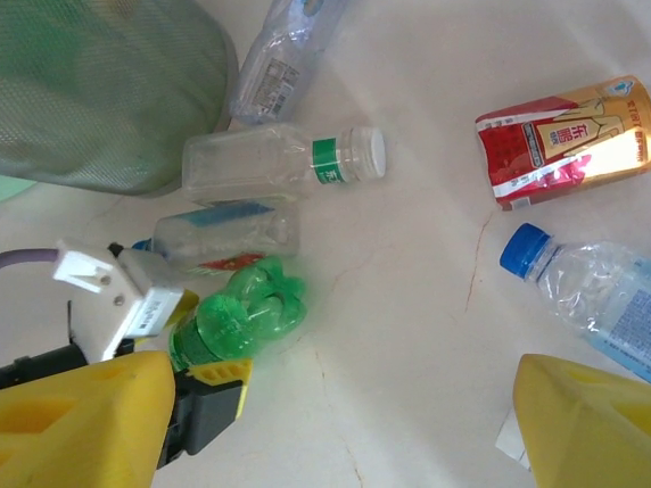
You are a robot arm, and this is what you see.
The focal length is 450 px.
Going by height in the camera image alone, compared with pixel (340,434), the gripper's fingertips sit higher.
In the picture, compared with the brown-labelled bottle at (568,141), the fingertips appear lower.
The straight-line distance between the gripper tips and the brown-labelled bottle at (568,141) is 21.3 centimetres.
